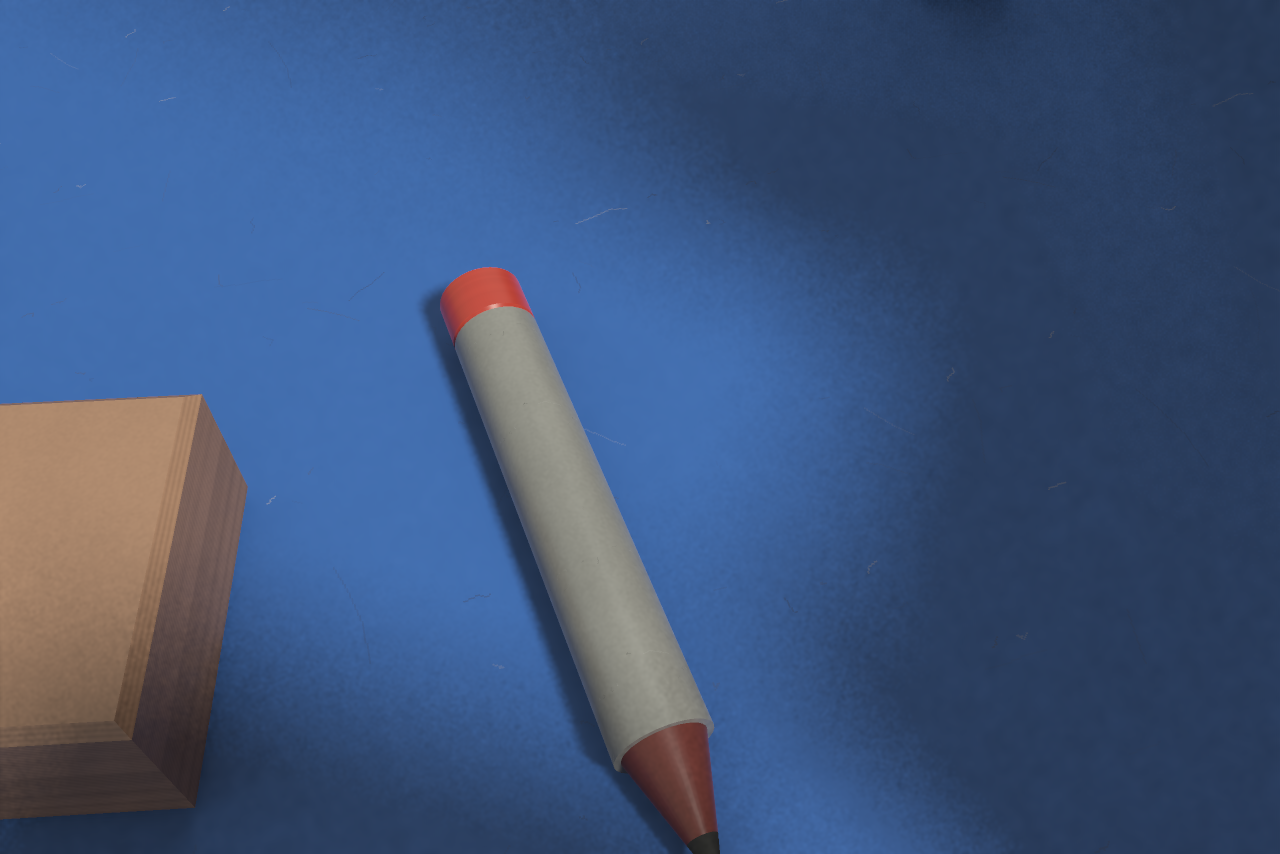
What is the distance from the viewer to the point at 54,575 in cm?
16.7

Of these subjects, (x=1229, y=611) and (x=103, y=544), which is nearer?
(x=103, y=544)

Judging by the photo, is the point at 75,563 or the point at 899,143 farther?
the point at 899,143

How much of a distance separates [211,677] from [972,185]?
18.6 centimetres

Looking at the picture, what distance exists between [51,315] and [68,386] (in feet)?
0.067

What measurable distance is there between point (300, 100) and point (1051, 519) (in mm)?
193

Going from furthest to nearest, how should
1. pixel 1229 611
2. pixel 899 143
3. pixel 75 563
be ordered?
1. pixel 899 143
2. pixel 1229 611
3. pixel 75 563

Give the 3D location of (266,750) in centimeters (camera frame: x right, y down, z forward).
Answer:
(-5.9, 5.1, 18.4)

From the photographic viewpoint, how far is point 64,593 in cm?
16.5

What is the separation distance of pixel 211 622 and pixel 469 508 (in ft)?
0.155

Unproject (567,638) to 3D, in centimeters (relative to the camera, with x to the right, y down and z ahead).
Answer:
(-1.1, 3.3, 18.5)

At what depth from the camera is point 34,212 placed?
0.839 feet

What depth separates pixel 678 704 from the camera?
172 mm

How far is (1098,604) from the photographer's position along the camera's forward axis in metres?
0.199

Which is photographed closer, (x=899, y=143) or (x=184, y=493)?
(x=184, y=493)

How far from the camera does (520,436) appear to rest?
7.91 inches

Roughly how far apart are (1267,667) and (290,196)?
21.2cm

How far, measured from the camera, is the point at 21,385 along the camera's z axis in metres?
0.227

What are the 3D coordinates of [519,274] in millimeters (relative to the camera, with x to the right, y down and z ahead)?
(-25, -32, 245)

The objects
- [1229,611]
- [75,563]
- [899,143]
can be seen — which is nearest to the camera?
[75,563]

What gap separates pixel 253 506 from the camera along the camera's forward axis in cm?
21.1

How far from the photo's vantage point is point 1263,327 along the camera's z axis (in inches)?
9.28

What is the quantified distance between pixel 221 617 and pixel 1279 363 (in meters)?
0.203
